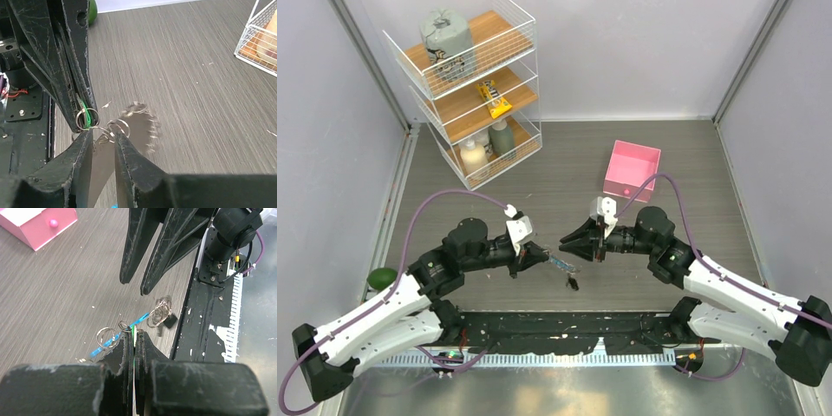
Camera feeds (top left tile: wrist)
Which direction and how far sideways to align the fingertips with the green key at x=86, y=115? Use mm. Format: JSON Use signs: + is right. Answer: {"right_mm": -12}
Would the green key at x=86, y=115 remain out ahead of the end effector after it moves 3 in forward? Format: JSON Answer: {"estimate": false}
